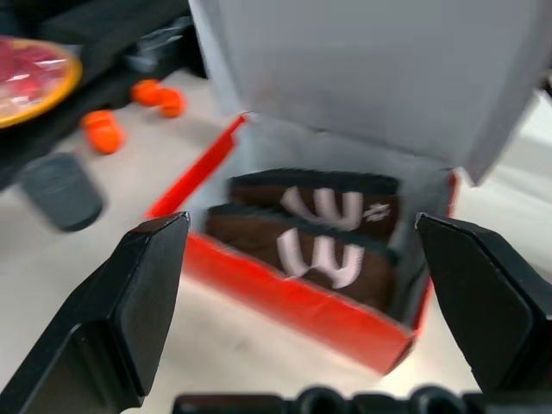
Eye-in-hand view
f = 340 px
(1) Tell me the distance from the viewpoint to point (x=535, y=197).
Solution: 34.4cm
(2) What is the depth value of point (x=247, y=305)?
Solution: 28.3cm
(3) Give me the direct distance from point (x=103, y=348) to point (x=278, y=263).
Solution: 18.8cm
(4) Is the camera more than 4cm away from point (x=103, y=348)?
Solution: yes
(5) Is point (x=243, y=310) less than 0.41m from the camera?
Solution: yes
